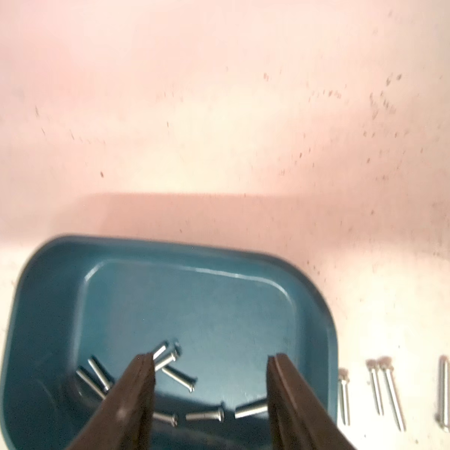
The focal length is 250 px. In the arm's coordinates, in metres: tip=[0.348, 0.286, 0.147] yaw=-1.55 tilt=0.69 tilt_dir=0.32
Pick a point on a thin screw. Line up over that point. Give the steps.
Thin screw: pixel (444, 395)
Spot straight below the gripper: (254, 317)
Offset right in the image ≈ 0.138 m
Offset up in the image ≈ -0.047 m
Image right, in the arm's axes = (cos(yaw), sin(yaw)) = (cos(-1.55), sin(-1.55)) = (0.021, -1.000)
Image up, in the arm's axes = (-sin(yaw), cos(yaw)) = (1.000, 0.021)
Move = offset right × image right + offset up × image up = 0.138 × (0.021, -1.000) + (-0.047) × (1.000, 0.021) = (-0.044, -0.139) m
New position = tip + move = (0.348, 0.286) + (-0.044, -0.139) = (0.304, 0.147) m
Distance to move = √((-0.044)² + (-0.139)²) = 0.146 m
Lined up already (within 0.02 m)? 0.146 ≥ 0.02, so no
